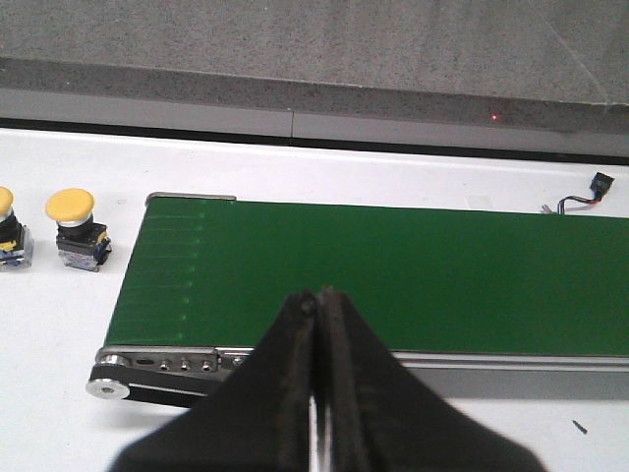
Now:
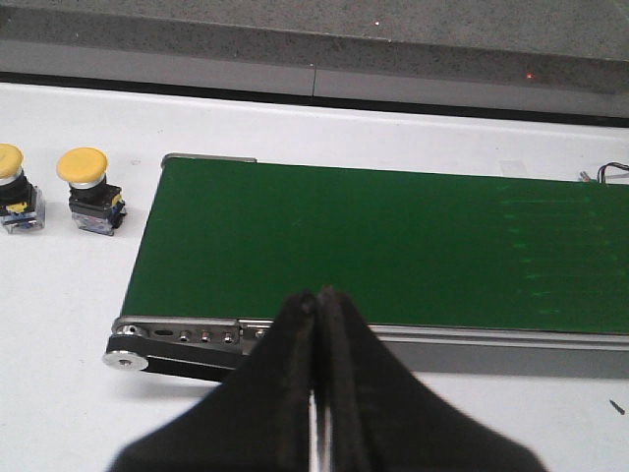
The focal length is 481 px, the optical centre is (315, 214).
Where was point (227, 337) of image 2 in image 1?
[206, 365]
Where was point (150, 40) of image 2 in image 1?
[137, 88]
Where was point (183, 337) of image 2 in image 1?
[163, 366]
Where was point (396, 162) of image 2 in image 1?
[370, 198]
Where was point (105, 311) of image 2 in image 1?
[89, 342]
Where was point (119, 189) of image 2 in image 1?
[105, 227]
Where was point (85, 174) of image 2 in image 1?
[72, 213]
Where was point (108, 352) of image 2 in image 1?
[91, 380]
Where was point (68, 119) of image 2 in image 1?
[57, 161]
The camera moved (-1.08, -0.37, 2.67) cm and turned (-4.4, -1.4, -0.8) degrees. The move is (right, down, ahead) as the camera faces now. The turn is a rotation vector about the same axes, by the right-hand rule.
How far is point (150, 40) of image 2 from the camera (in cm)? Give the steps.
Same point in image 1: (137, 88)
Lens distortion: small
With the camera's turn undone = (137, 88) rotated by (4.4, 1.4, 0.8) degrees = (148, 46)
Shift in y = 46 - 40 = 6 px, too small to triangulate
Depth by eye: about 51.5 cm
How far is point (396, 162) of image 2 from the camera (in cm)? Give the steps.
Same point in image 1: (370, 198)
Lens distortion: small
With the camera's turn undone = (370, 198) rotated by (4.4, 1.4, 0.8) degrees = (383, 162)
Shift in x = 383 - 396 = -13 px
Pixels from centre = 383 - 315 = 68 px
Depth = (focal length * move right - pixels from centre * move ahead) / shift = (481 * (-1.08) - 68 * 2.67) / (-13) = (-519.48 - 181.56) / (-13) = -701.04 / (-13) = 53.9 cm
